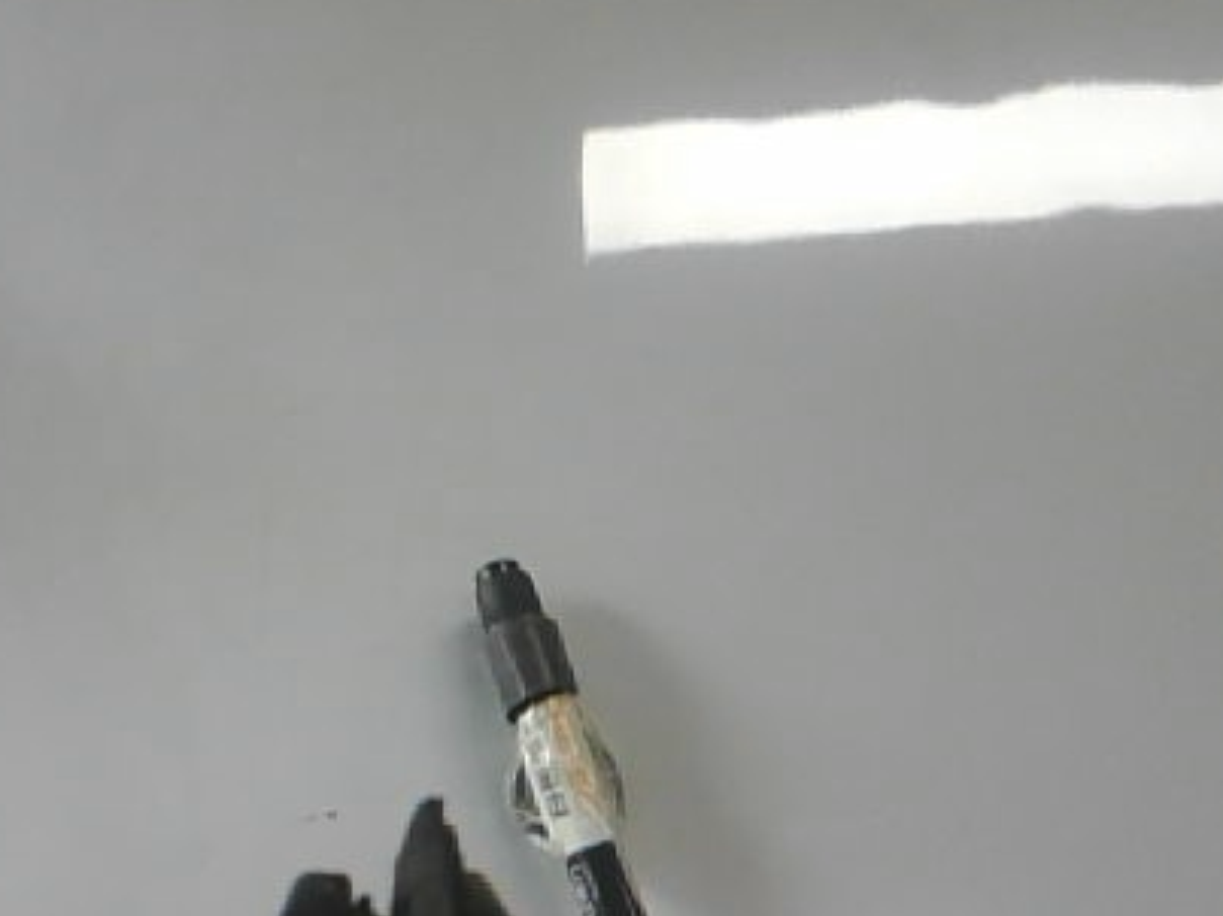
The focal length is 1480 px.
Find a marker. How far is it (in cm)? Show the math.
Position in the image: (565, 768)
Opposite edges: (547, 836), (621, 817)
Size in the image = sqrt((621 - 547)**2 + (836 - 817)**2) = 76 px
Physical size ~ 1.9 cm
Distance from the camera = focal length * physical size / size in the image = 1480 * 1.9 / 76 = 37.0 cm
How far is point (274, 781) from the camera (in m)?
0.40
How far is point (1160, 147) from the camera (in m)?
0.45
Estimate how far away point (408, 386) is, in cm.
43.1
